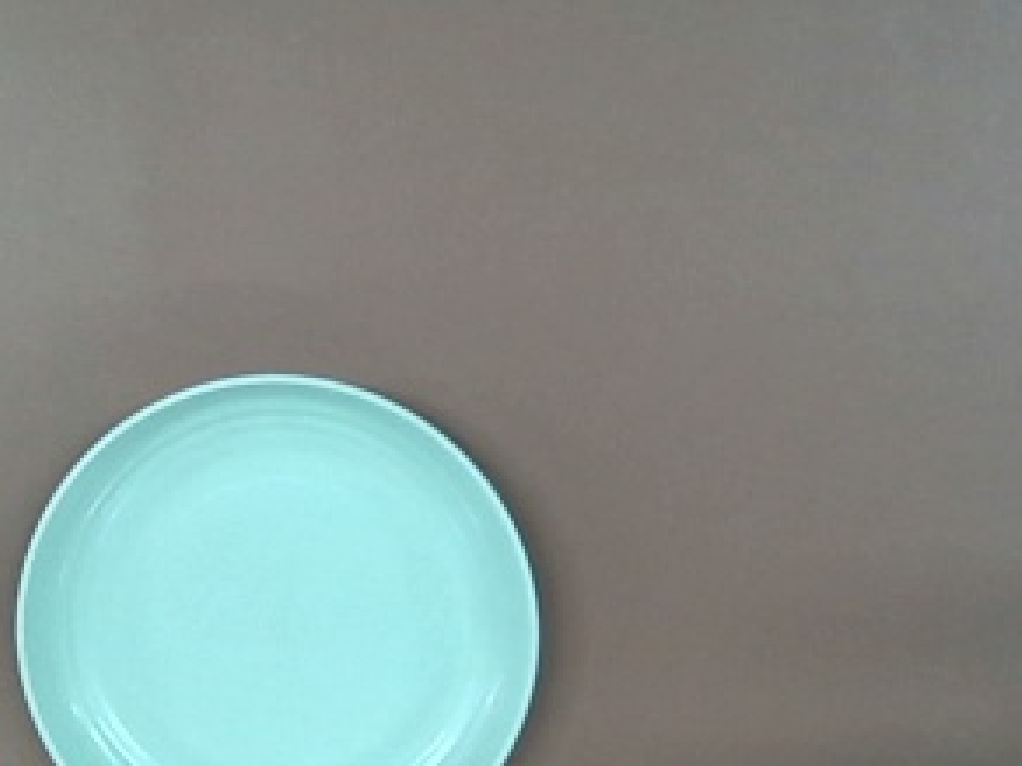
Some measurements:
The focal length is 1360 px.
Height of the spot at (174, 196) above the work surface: 0.0 centimeters
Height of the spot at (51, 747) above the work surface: 2.7 centimeters
